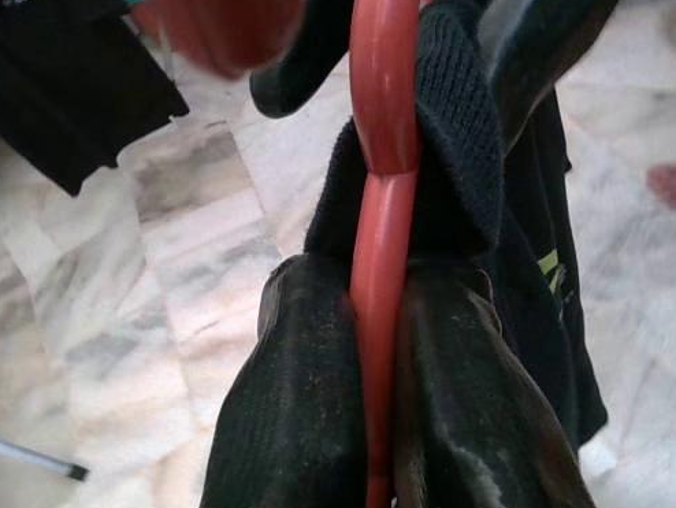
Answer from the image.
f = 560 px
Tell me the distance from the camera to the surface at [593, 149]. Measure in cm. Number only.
102.9
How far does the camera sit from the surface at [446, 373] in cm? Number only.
6.2
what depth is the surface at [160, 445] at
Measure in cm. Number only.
99.9
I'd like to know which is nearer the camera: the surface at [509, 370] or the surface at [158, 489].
surface at [509, 370]
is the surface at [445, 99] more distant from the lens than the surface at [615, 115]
no
